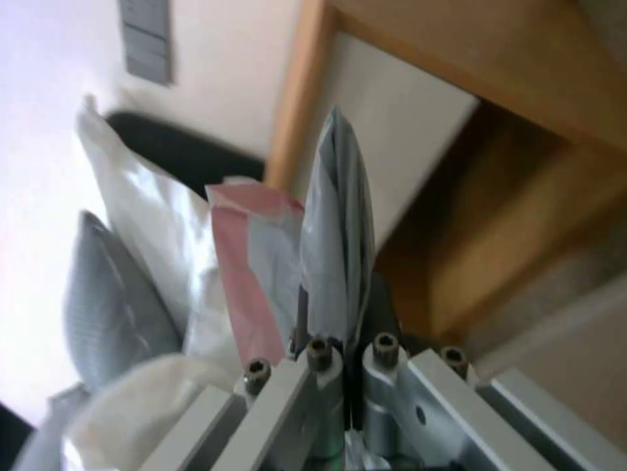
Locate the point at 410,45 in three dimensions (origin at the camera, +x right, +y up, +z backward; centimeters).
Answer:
(8.6, 12.6, -28.2)

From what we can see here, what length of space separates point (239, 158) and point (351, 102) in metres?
0.53

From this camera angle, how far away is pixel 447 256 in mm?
638

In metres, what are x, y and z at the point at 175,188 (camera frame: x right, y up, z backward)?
(-0.304, 0.077, -0.708)

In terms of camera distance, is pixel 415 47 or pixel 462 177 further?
pixel 462 177

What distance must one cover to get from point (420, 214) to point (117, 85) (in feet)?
2.36

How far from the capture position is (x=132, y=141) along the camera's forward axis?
29.27 inches

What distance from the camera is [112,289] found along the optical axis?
2.104 feet

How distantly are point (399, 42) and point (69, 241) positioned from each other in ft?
3.23

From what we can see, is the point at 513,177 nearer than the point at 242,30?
Yes

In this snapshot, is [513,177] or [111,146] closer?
[513,177]

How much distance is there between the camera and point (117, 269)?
0.66 m

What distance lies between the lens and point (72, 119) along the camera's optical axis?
0.77 metres

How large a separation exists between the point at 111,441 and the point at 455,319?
561 millimetres

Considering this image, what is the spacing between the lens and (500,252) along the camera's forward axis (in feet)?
1.70

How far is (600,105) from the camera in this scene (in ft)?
1.23

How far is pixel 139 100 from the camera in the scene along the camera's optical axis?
0.73 m

